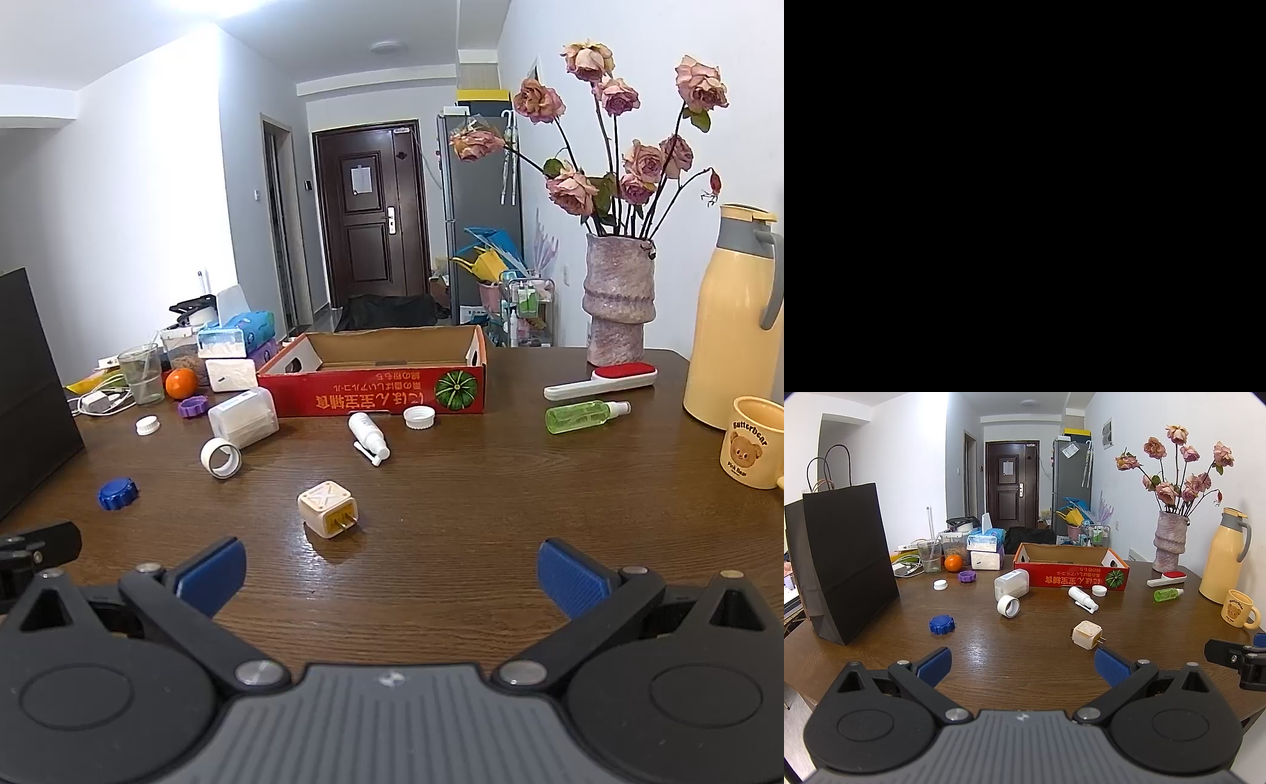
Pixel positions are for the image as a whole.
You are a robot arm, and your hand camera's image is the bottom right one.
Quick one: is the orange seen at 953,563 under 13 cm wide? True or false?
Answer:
True.
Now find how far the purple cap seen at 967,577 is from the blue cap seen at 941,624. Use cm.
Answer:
25.1 cm.
